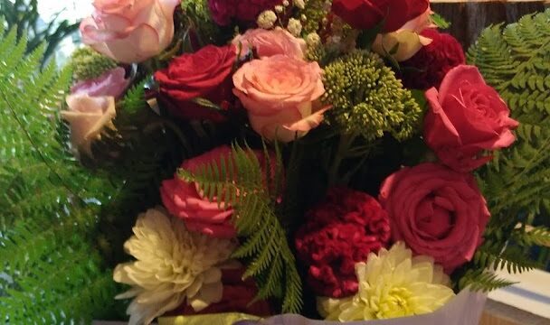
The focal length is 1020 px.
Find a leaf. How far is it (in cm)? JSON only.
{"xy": [254, 222], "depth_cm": 56.8}
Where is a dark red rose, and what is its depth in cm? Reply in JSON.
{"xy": [436, 212], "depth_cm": 61.1}
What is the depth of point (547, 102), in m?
0.655
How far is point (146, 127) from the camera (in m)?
0.621
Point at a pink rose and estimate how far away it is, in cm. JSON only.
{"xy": [197, 202], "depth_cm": 57.1}
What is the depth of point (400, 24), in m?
0.603
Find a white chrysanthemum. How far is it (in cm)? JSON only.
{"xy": [392, 287], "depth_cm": 57.9}
